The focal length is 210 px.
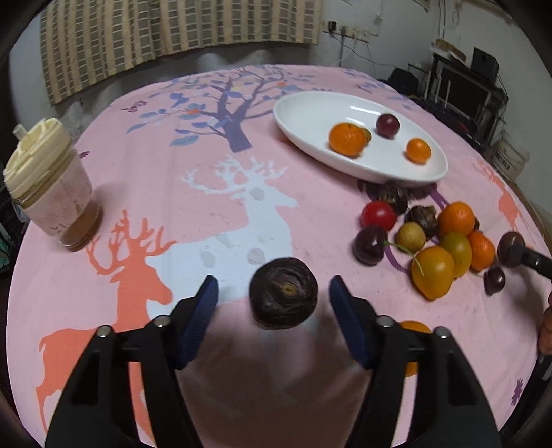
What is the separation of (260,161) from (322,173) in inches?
2.70

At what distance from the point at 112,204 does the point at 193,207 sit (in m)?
0.103

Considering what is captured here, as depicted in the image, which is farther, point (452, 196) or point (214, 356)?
point (452, 196)

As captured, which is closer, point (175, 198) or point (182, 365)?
point (182, 365)

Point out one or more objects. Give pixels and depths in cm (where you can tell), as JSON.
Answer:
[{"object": "white oval plate", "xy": [304, 113], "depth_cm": 29.6}, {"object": "dark wrinkled fruit", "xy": [282, 292], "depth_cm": 11.9}, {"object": "cream-lidded jar", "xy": [48, 186]}]

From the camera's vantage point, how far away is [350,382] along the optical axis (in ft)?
0.326

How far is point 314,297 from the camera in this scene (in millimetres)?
121

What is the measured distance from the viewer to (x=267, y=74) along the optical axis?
486 mm

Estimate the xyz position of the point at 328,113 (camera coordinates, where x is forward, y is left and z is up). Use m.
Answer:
(0.310, -0.092, 0.190)

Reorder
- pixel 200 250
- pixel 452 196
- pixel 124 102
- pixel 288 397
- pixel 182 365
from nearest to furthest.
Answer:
pixel 182 365 → pixel 288 397 → pixel 200 250 → pixel 452 196 → pixel 124 102

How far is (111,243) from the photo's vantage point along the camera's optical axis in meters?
0.153

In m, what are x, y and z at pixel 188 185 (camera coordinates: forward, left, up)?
(0.201, 0.085, 0.042)

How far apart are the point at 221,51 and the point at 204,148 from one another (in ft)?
3.119

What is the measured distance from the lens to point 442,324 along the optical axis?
0.378 ft

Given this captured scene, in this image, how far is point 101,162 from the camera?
23.0 centimetres

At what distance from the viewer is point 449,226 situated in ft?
0.491

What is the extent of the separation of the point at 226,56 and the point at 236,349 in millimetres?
1181

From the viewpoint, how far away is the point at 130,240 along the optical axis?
15.6cm
